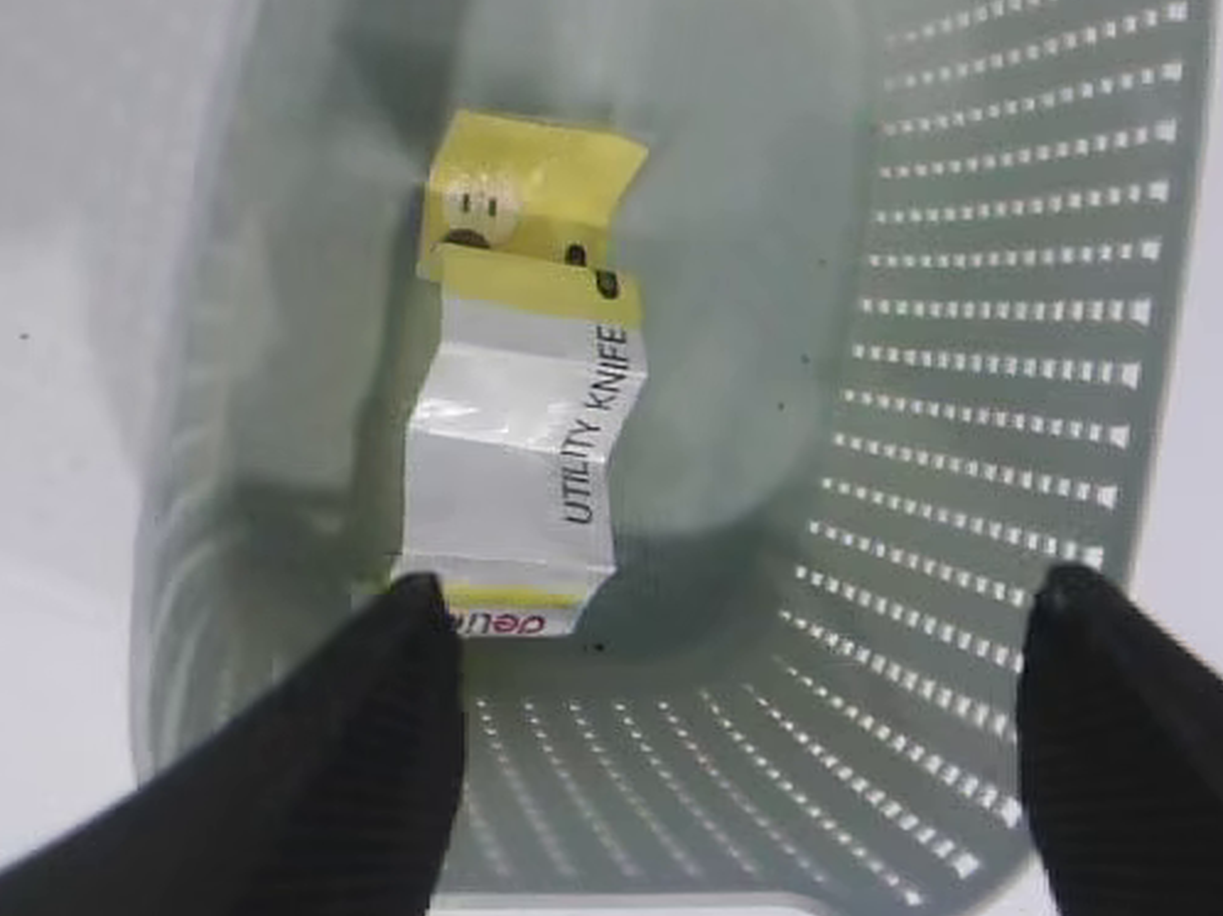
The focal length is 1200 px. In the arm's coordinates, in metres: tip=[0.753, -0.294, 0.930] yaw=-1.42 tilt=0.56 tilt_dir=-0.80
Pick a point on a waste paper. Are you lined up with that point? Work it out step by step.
Waste paper: at (529, 423)
Going straight down, the gripper lands at: (451, 434)
Gap right in the image ≈ 0.013 m
Gap up in the image ≈ 0.001 m
Image right, in the arm's axes = (cos(yaw), sin(yaw)) = (cos(-1.42), sin(-1.42)) = (0.150, -0.989)
Image up, in the arm's axes = (-sin(yaw), cos(yaw)) = (0.989, 0.150)
Move = gap right × image right + gap up × image up = 0.013 × (0.150, -0.989) + 0.001 × (0.989, 0.150) = (0.003, -0.013) m
New position = tip + move = (0.753, -0.294) + (0.003, -0.013) = (0.756, -0.307) m
Length of the move = √(0.003² + (-0.013)²) = 0.013 m
Lined up (within 0.02 m)? 0.013 < 0.02, so yes
